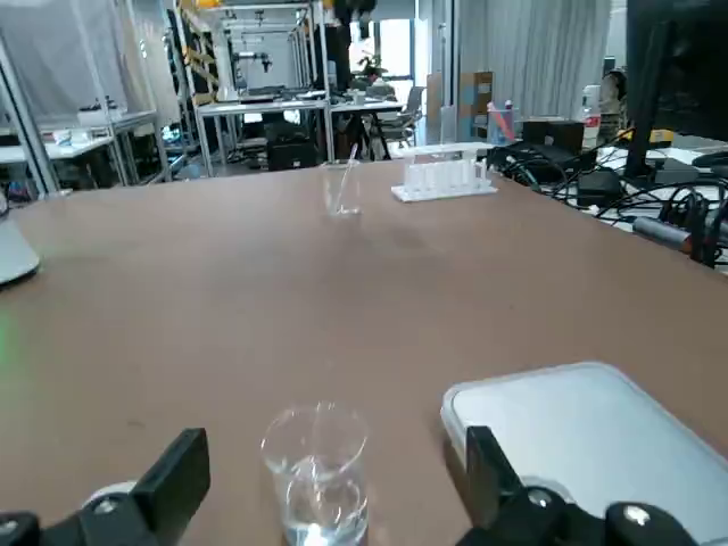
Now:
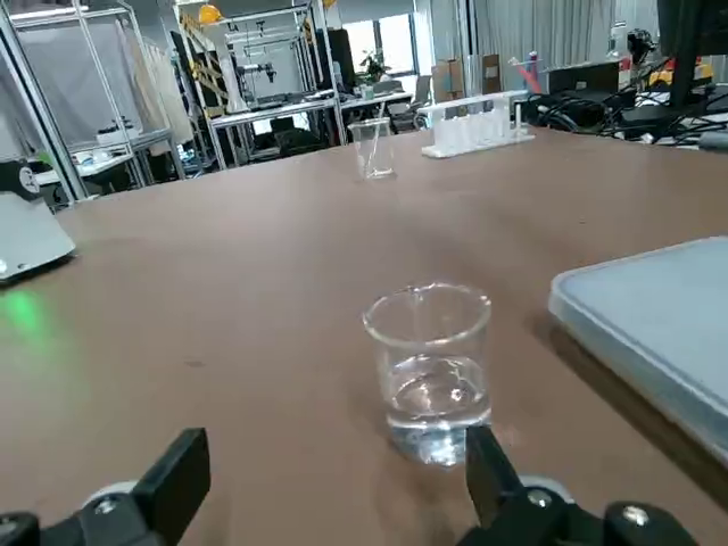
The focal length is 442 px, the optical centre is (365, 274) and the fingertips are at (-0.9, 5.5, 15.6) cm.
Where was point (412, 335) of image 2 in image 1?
[308, 451]
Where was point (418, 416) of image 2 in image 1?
[307, 519]
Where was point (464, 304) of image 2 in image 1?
[348, 435]
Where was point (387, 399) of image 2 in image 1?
[282, 500]
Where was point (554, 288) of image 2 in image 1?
[446, 401]
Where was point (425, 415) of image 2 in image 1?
[311, 523]
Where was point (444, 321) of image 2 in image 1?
[332, 447]
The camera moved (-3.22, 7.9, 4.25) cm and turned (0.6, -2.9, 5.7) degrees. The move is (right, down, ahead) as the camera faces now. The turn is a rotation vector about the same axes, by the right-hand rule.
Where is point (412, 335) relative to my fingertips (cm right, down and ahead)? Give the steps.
Match in image 1: (308, 451)
Lens distortion: small
Corrected for the turn = (308, 451) rotated by (-0.6, 2.9, -5.7) degrees = (348, 459)
Parallax in y = 459 - 335 = 124 px
Pixels from centre = 459 - 274 = 185 px
Depth = (focal length * move down - pixels from centre * move ahead) / parallax = (442 * 7.9 - 185 * 4.25) / 124 = (3491.8 - 786.25) / 124 = 2705.55 / 124 = 21.8 cm
Right of the camera = (x - centre x) * depth / focal length = (412 - 365) * 21.8 / 442 = 2.3 cm
Down from the camera = (y - centre y) * depth / focal length = (335 - 274) * 21.8 / 442 = 3.0 cm
From the fingertips = (right, down, depth) - fingertips = (2.3, 3.0, 21.8) - (-0.9, 5.5, 15.6) = (3.2, -2.5, 6.2) cm
Between the fingers? no
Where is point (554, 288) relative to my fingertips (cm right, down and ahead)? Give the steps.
Match in image 1: (446, 401)
Lens distortion: small
Corrected for the turn = (446, 401) rotated by (-0.6, 2.9, -5.7) degrees = (482, 398)
Parallax in y = 398 - 288 = 110 px
Pixels from centre = 398 - 274 = 124 px
Depth = (focal length * move down - pixels from centre * move ahead) / parallax = (442 * 7.9 - 124 * 4.25) / 110 = (3491.8 - 527) / 110 = 2964.8 / 110 = 27.0 cm
Right of the camera = (x - centre x) * depth / focal length = (554 - 365) * 27.0 / 442 = 11.5 cm
Down from the camera = (y - centre y) * depth / focal length = (288 - 274) * 27.0 / 442 = 0.9 cm
From the fingertips = (right, down, depth) - fingertips = (11.5, 0.9, 27.0) - (-0.9, 5.5, 15.6) = (12.4, -4.6, 11.4) cm
Between the fingers? no
